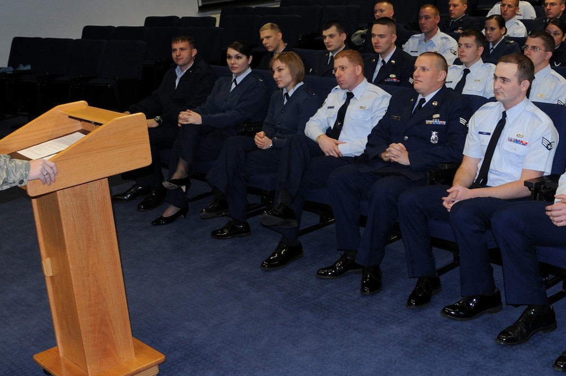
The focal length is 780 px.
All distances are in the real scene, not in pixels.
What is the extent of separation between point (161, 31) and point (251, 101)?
3.87 metres

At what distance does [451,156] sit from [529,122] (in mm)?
561

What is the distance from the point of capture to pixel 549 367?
11.2 feet

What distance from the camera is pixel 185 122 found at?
539cm

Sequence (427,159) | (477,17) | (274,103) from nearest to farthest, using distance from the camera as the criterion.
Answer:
(427,159)
(274,103)
(477,17)

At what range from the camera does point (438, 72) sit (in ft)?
14.4

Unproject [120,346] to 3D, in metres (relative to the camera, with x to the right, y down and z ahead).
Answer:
(-0.71, 0.70, 3.69)

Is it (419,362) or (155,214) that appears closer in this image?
(419,362)

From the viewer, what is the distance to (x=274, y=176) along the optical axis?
5003 millimetres

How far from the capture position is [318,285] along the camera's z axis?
4478 mm

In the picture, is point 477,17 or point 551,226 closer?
point 551,226

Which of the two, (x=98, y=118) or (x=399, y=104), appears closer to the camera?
(x=98, y=118)

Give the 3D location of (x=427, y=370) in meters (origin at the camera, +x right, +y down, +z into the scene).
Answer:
(0.64, 0.81, 3.50)

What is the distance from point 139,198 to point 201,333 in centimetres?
249

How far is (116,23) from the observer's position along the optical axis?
37.5 ft

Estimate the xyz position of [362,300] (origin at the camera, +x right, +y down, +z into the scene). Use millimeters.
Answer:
(429, 596, 4243)

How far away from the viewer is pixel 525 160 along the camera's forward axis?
3903 mm

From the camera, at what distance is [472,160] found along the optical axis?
4.08 metres

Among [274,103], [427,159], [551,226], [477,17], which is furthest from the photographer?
[477,17]

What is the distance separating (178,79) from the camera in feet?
20.1

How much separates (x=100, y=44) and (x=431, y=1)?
3921 millimetres

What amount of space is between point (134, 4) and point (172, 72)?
5.71 m

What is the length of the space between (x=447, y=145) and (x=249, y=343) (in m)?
1.51
